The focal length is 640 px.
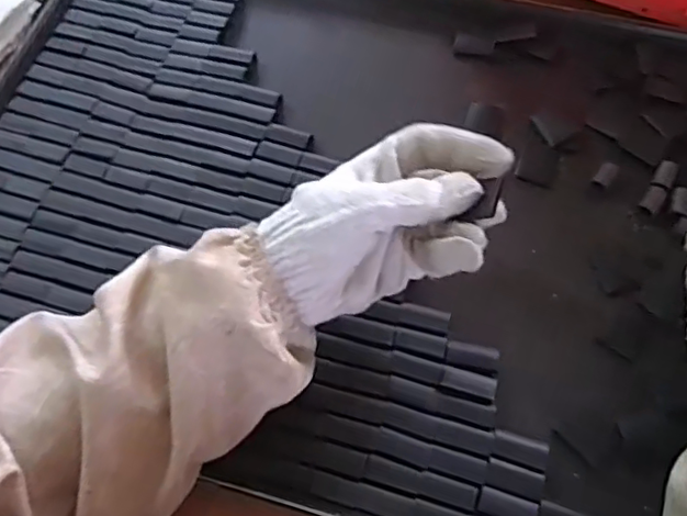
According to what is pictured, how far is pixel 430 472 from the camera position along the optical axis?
0.365 m

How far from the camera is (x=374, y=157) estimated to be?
350mm

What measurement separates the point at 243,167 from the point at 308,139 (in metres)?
0.051

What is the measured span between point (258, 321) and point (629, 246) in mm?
262

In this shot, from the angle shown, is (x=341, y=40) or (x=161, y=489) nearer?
(x=161, y=489)

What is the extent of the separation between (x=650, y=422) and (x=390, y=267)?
18.1 centimetres

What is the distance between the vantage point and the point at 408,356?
38.6 centimetres

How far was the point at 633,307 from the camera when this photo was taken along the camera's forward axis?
40.7 centimetres

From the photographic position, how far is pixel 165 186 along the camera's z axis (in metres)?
0.442

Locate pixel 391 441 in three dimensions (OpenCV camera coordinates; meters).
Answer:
(0.027, 0.103, 0.371)

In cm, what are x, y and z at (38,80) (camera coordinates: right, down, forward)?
(-22.9, -13.4, 47.5)

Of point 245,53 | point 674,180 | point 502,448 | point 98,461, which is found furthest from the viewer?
point 245,53

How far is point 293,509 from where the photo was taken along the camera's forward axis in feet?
1.190

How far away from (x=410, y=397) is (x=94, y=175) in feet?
0.859

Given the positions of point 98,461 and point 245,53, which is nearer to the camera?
point 98,461

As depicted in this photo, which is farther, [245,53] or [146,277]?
[245,53]

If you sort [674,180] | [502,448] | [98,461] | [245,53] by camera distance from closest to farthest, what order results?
[98,461] < [502,448] < [674,180] < [245,53]

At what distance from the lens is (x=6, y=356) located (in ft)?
1.083

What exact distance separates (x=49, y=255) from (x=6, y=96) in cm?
14.0

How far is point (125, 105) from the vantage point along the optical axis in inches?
18.30

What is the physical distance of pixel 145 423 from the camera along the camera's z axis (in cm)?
31.7

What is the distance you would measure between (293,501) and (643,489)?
0.194 metres

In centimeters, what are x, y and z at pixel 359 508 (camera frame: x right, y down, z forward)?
(0.9, 13.7, 36.2)
